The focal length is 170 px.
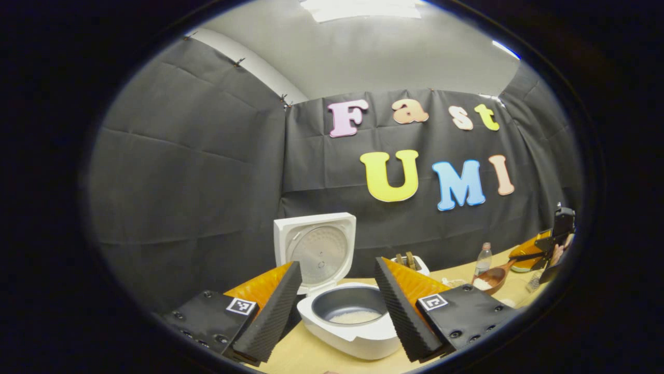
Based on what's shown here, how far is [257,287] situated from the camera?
89 mm

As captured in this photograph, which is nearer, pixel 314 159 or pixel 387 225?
pixel 387 225

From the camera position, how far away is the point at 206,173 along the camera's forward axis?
0.589 meters

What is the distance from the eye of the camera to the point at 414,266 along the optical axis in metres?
0.494

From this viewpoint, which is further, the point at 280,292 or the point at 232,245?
the point at 232,245

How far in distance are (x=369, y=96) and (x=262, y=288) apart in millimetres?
1358

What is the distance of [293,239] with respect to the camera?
14.40 inches

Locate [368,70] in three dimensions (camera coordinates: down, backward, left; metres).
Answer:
(-2.079, -1.911, -0.550)

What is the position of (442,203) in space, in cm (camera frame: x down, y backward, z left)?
(9.4, -80.9, -63.6)

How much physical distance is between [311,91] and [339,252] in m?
3.049

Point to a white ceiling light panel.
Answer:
[360, 7]

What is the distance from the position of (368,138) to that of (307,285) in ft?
3.135

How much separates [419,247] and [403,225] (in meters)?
0.188

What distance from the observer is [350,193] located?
954mm

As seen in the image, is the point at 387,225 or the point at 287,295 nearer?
the point at 287,295

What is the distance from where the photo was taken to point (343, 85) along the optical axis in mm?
2336

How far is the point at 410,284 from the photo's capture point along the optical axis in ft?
0.292

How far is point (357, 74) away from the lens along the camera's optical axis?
2.011 metres
